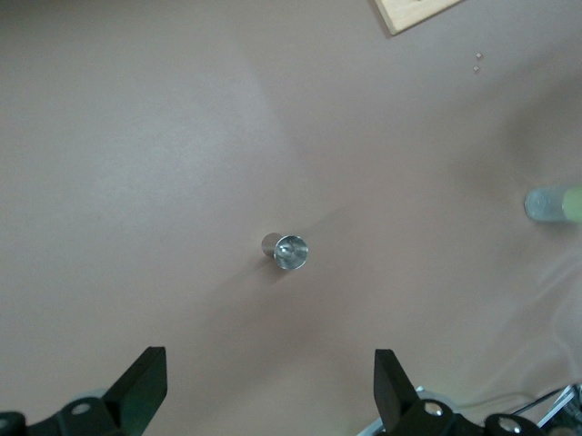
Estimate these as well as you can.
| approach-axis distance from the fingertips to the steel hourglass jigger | 33.0 cm |
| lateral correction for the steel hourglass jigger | 0.3 cm to the right |
